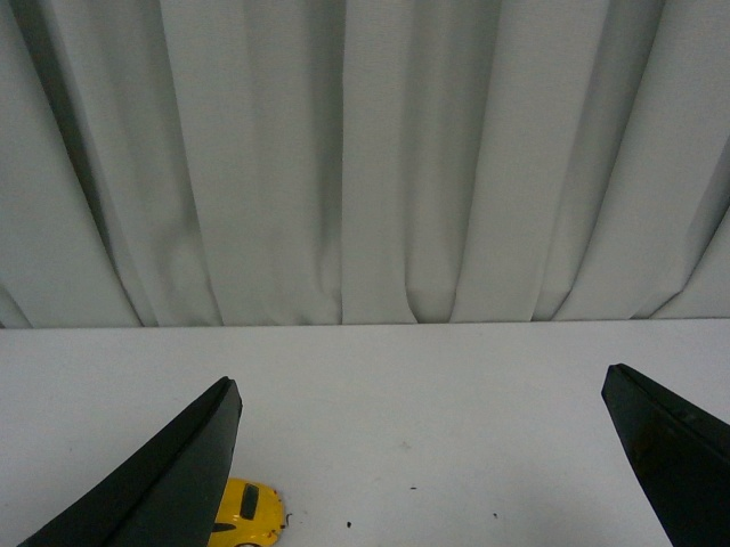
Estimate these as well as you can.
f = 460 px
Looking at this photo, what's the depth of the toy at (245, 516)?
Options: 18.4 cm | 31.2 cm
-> 31.2 cm
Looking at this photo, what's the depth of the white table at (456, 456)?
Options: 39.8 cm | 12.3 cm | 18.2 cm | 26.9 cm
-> 39.8 cm
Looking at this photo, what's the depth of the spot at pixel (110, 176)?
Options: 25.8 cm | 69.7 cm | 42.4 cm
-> 42.4 cm
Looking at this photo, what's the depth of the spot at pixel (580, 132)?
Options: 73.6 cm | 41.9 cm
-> 41.9 cm
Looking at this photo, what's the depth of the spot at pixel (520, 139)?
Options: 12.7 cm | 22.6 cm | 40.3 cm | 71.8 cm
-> 40.3 cm
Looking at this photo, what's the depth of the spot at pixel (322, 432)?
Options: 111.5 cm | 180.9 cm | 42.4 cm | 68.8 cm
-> 42.4 cm
